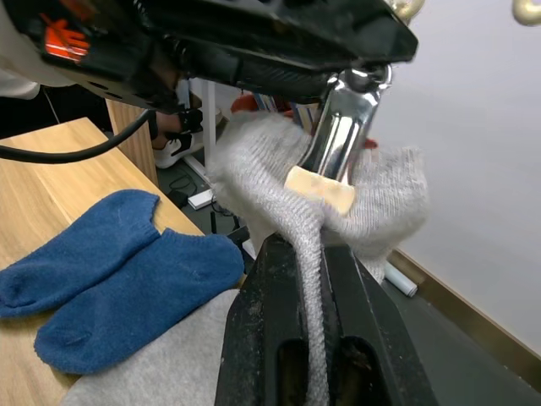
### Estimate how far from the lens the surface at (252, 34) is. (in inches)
3.2 inches.

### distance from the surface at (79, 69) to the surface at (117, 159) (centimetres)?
37.8 centimetres.

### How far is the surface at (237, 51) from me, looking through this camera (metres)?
0.088 metres.

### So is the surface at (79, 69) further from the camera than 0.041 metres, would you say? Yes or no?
Yes.

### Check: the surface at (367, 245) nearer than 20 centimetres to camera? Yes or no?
Yes.

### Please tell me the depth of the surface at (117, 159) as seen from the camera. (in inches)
17.0 inches.

